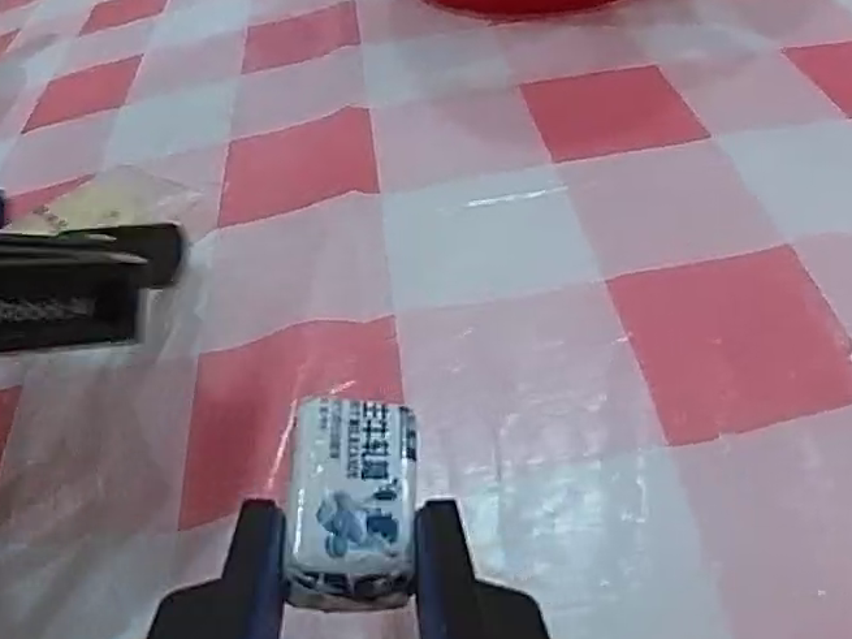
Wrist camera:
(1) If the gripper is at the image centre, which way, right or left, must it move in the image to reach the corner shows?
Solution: left
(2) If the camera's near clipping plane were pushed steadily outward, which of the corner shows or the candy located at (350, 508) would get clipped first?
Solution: the candy
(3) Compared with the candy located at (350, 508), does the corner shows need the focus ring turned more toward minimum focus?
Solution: no
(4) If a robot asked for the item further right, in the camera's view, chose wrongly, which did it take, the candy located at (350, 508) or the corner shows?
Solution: the corner shows
